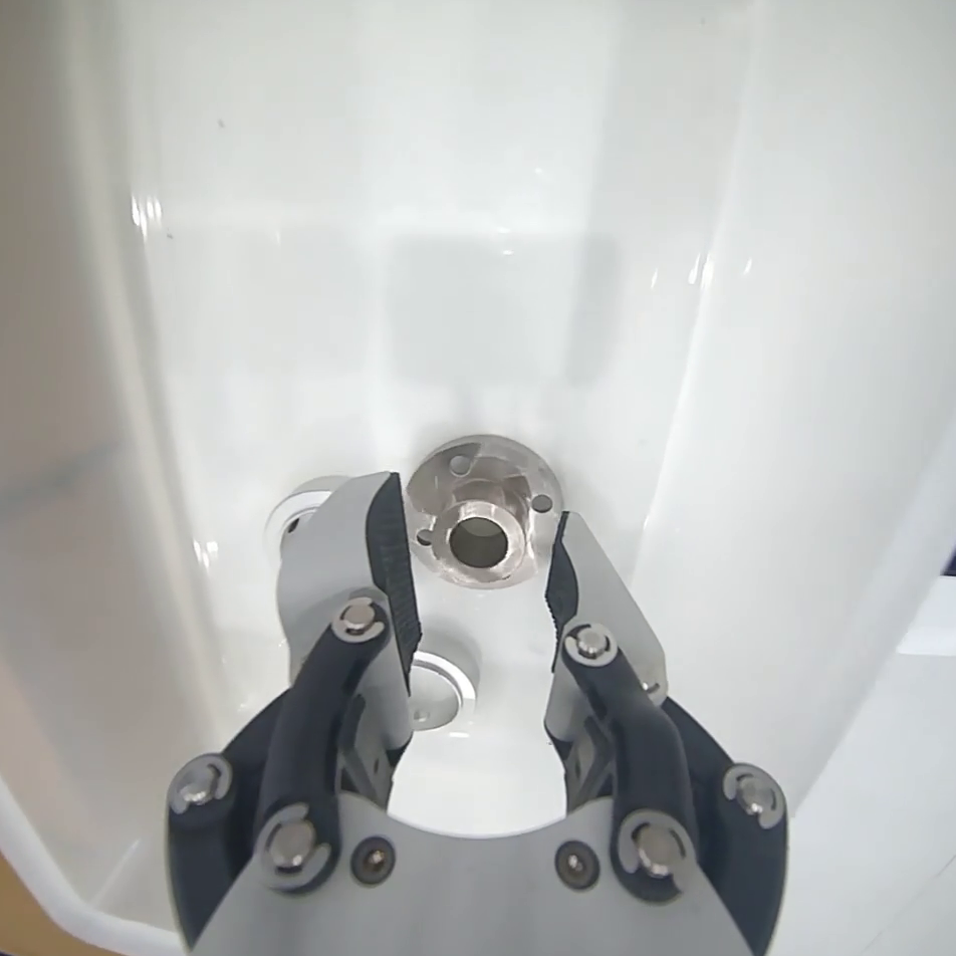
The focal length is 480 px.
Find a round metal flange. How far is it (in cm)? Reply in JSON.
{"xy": [483, 499], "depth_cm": 13.8}
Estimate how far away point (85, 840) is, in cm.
14.9
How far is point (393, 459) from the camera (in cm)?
16.7
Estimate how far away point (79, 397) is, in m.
0.13
